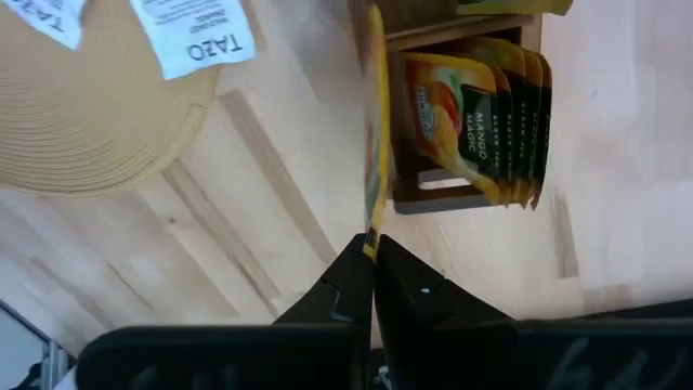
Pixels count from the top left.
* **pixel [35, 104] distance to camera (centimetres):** 25
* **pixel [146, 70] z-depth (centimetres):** 23
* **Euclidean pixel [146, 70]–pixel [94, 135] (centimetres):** 8
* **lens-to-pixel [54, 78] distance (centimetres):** 24
